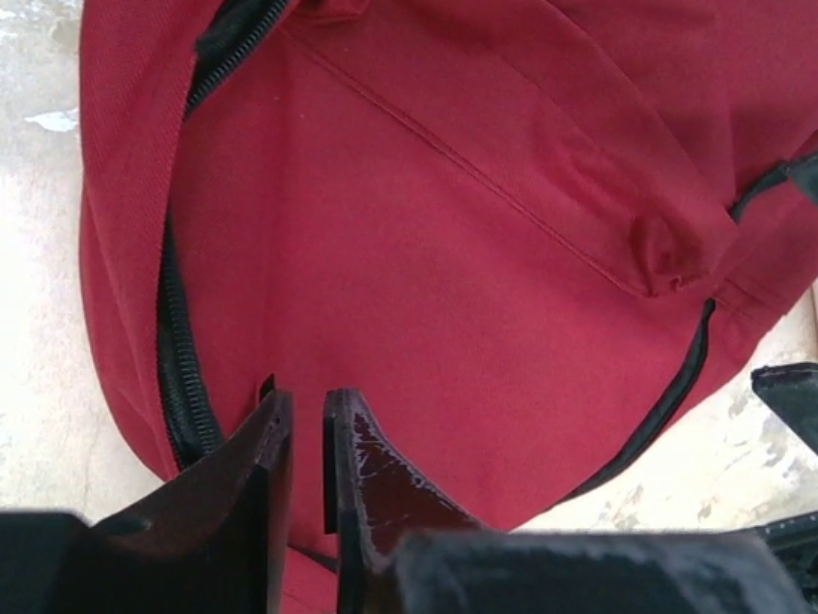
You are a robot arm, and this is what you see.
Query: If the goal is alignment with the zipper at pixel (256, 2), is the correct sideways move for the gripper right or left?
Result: left
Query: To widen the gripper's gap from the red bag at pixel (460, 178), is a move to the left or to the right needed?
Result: left
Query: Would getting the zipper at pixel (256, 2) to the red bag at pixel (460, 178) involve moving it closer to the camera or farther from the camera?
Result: farther
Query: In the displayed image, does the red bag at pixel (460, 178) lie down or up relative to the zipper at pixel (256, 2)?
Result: down
